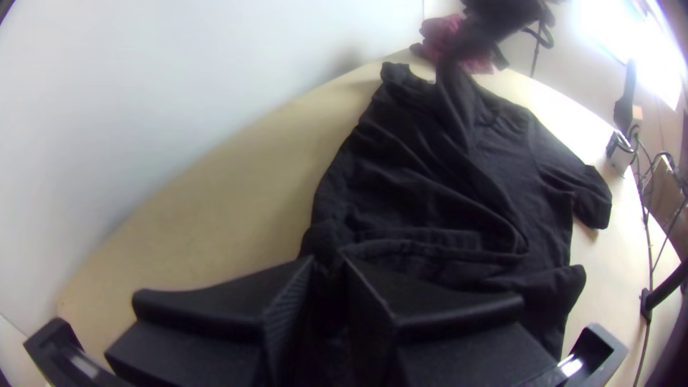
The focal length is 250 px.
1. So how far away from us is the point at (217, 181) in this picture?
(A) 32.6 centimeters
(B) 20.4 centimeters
A
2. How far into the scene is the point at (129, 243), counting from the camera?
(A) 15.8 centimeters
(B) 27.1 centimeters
B
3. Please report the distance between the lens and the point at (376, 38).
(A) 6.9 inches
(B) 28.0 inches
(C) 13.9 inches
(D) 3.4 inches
B
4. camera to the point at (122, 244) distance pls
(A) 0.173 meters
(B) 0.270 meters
B
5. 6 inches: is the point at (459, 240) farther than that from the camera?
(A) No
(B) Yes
B
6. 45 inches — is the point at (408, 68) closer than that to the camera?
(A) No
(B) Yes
B
